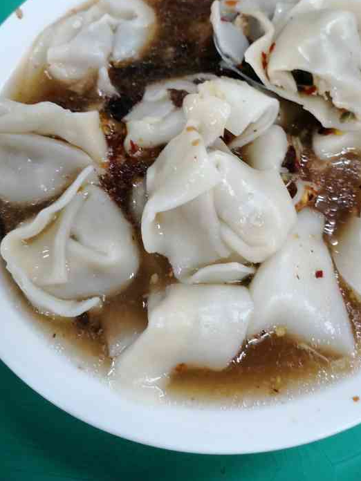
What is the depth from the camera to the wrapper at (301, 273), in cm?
17.9
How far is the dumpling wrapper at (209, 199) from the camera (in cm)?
18.4
